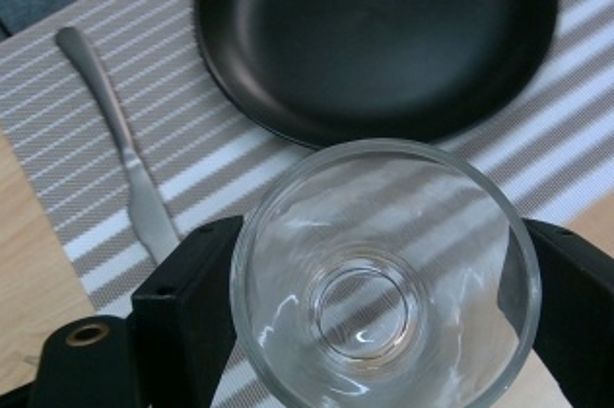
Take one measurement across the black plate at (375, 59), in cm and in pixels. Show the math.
True size ≈ 17.6 cm
Edges: (212, 73), (533, 73)
Apparent size = 533 - 212 = 321 px
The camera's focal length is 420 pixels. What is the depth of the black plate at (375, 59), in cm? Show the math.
Depth = focal length · true size / apparent size = 420 · 17.6 / 321 = 23.0 cm
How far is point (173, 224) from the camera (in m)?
0.24
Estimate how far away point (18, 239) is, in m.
0.24
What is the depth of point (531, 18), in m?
0.24
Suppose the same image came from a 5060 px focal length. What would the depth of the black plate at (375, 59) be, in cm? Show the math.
Depth = focal length · true size / apparent size = 5060 · 17.6 / 321 = 277.4 cm
